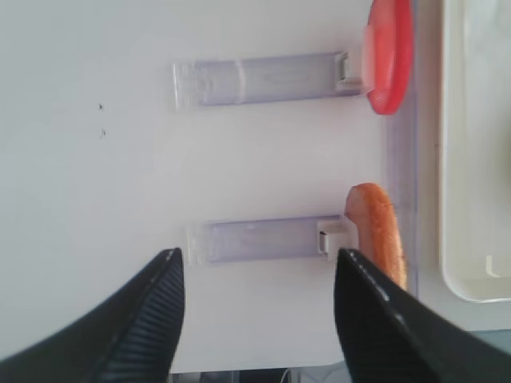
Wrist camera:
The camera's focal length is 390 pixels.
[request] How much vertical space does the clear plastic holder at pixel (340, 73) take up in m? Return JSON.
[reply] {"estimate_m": 0.056}
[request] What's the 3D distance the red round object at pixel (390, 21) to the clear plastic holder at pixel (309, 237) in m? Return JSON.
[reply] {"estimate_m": 0.170}
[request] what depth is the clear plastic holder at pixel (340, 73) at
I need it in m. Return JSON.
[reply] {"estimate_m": 0.296}
